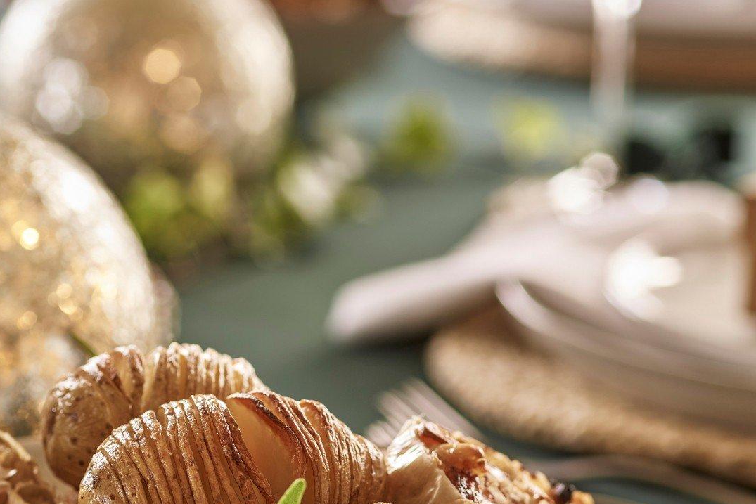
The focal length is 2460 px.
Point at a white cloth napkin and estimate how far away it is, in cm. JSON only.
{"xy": [522, 252], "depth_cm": 90.0}
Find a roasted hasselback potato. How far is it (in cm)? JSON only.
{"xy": [217, 480], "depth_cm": 56.1}
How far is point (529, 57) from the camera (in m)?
1.261
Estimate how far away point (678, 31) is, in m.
1.217
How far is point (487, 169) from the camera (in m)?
1.125
